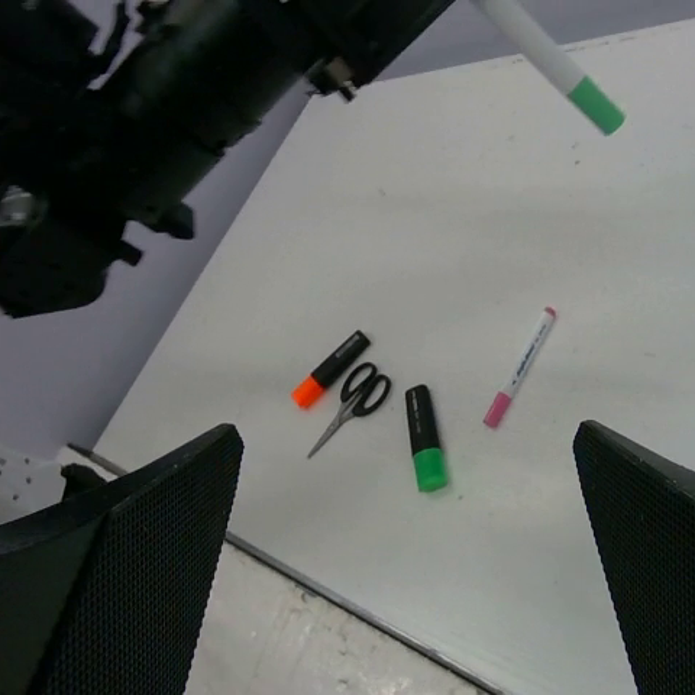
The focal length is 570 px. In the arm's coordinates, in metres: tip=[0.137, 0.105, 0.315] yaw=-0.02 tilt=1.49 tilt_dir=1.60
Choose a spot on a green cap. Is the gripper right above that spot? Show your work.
Green cap: at (427, 462)
Where the gripper would land: (648, 612)
Gap right in the image ≈ -0.154 m
Gap up in the image ≈ 0.133 m
Image right, in the arm's axes = (cos(yaw), sin(yaw)) = (cos(-0.02), sin(-0.02)) = (1.000, -0.020)
Image up, in the arm's axes = (-sin(yaw), cos(yaw)) = (0.020, 1.000)
Move = gap right × image right + gap up × image up = -0.154 × (1.000, -0.020) + 0.133 × (0.020, 1.000) = (-0.151, 0.136) m
Target = tip + move = (0.137, 0.105) + (-0.151, 0.136) = (-0.014, 0.241) m
Length of the move = √((-0.151)² + 0.136²) = 0.203 m
Lined up (within 0.02 m)? 0.203 ≥ 0.02, so no
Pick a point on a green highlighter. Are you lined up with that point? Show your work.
Green highlighter: at (422, 420)
Where the gripper would land: (648, 612)
Gap right in the image ≈ -0.160 m
Gap up in the image ≈ 0.176 m
Image right, in the arm's axes = (cos(yaw), sin(yaw)) = (cos(-0.02), sin(-0.02)) = (1.000, -0.020)
Image up, in the arm's axes = (-sin(yaw), cos(yaw)) = (0.020, 1.000)
Move = gap right × image right + gap up × image up = -0.160 × (1.000, -0.020) + 0.176 × (0.020, 1.000) = (-0.156, 0.179) m
Target = tip + move = (0.137, 0.105) + (-0.156, 0.179) = (-0.019, 0.284) m
Length of the move = √((-0.156)² + 0.179²) = 0.237 m
Lined up (within 0.02 m)? 0.237 ≥ 0.02, so no
